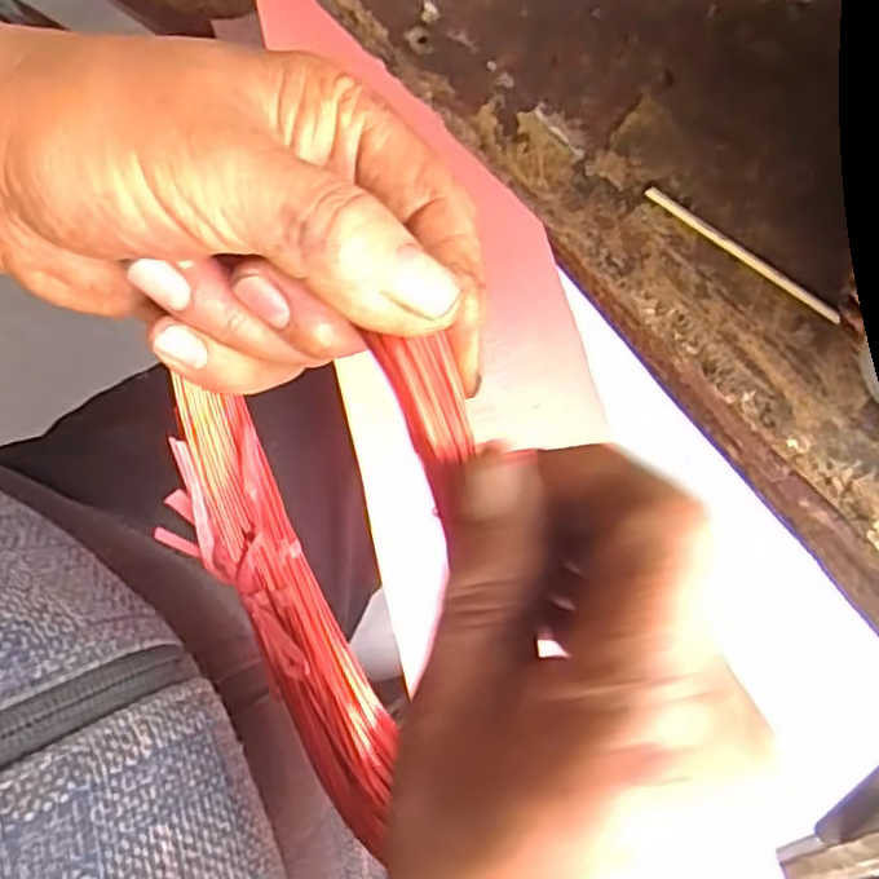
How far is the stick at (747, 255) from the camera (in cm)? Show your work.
Opposite edges: (646, 189), (841, 320)
Actual span ≈ 9.0 cm
Apparent span = √((841 − 646)² + (320 − 189)²) = 235 px
Focal length ≈ 810 px
Depth = focal length × actual span / apparent span = 810 × 9.0 / 235 = 31.0 cm
